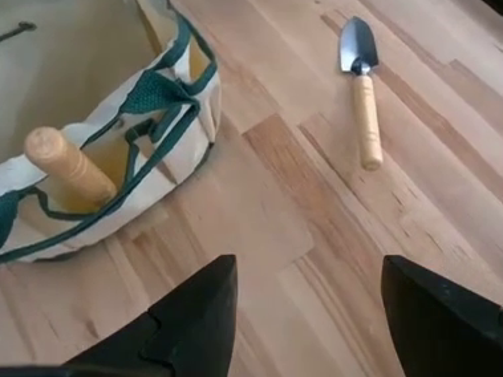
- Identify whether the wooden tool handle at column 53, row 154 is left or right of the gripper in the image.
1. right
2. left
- 2
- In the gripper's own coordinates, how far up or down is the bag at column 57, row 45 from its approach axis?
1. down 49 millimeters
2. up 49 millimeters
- 2
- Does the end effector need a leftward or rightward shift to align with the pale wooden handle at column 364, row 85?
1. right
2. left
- 1
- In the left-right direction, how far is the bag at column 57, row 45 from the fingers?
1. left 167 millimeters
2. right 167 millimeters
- 1
